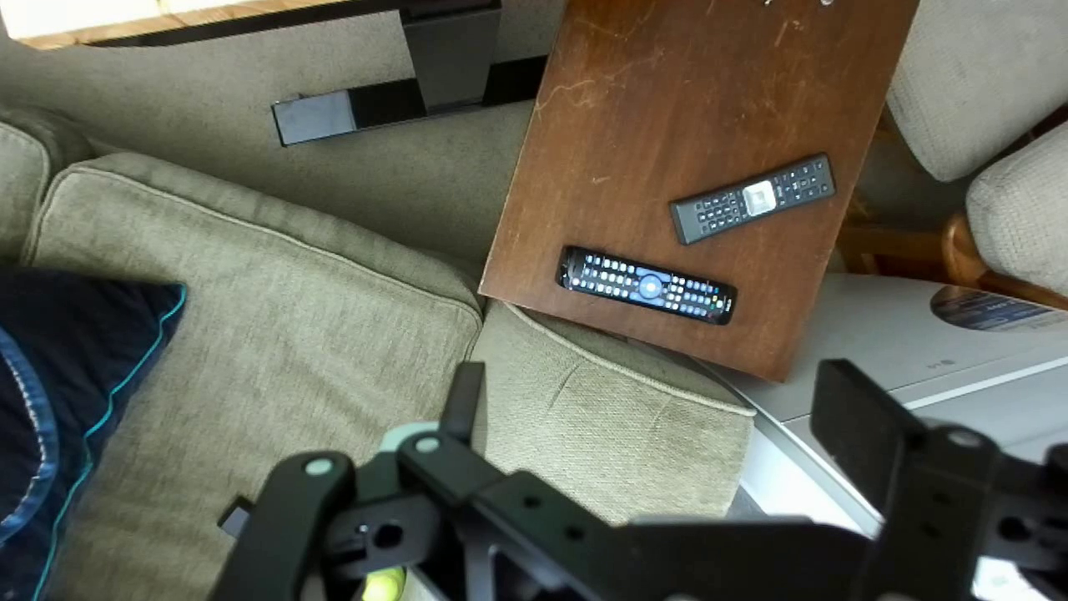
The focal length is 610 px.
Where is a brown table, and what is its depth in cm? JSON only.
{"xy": [633, 151], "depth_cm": 69.3}
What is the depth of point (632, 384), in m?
0.627
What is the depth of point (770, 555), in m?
0.089
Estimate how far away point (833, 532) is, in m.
0.094
